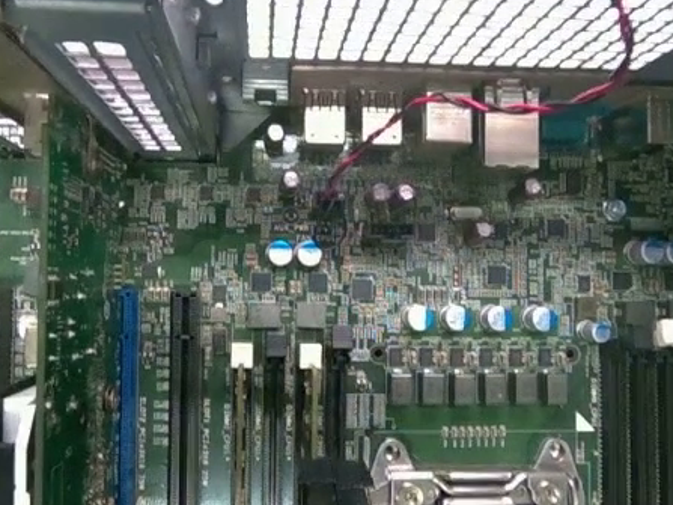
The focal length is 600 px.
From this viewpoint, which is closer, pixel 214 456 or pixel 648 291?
pixel 214 456

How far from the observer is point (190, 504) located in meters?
0.187

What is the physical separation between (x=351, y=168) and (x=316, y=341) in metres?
0.059

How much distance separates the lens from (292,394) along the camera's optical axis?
194 mm

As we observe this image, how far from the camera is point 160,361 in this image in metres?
0.191

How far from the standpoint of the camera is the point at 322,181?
0.199 meters

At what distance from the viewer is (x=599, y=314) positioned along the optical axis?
0.211 m

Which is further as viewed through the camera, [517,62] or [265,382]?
[265,382]

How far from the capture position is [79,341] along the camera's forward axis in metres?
0.140

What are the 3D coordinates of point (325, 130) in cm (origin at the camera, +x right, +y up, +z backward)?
(-0.4, 3.8, -18.7)

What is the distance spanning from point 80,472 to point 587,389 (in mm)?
163

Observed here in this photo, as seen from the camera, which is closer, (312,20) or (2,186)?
(312,20)

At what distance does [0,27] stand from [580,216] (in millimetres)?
184

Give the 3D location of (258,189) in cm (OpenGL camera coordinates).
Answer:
(-2.6, 2.1, -19.8)

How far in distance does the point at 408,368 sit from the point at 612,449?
0.246 ft

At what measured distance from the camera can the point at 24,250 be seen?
18.8 centimetres

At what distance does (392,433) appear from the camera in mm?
199

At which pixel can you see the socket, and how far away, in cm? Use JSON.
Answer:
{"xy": [478, 490], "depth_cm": 19.7}
